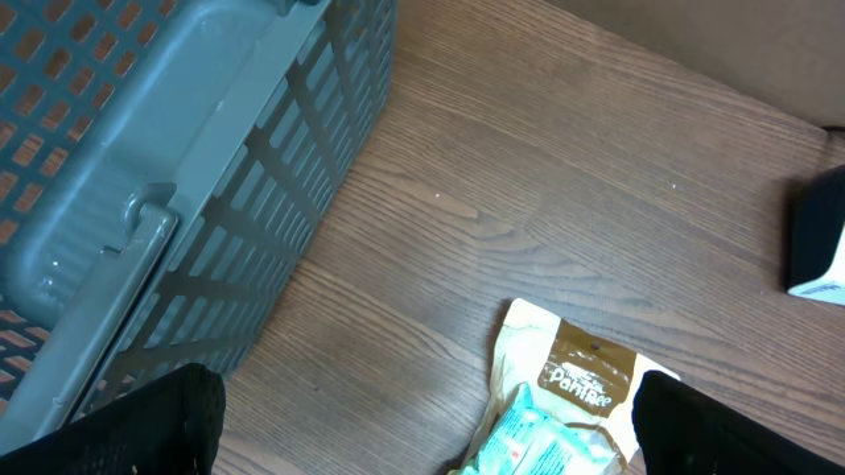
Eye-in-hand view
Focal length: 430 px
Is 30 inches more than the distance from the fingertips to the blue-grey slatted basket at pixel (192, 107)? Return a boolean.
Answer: True
